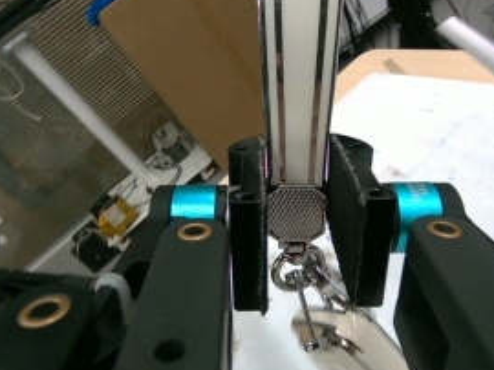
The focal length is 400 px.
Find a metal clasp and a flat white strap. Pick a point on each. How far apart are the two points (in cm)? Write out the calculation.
Metal clasp: pixel (297, 215), depth ≈ 9.8 cm
Flat white strap: pixel (297, 83), depth ≈ 9.5 cm
Difference in the image plane ≈ 3.2 cm
Depth difference = 9.8 − 9.5 = 0.3 cm
Total distance = √(difference in the image plane² + depth difference²) = √(3.2² + 0.3²) = 3.2 cm
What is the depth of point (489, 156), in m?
0.311
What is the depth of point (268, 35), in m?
0.090
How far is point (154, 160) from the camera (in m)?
1.074
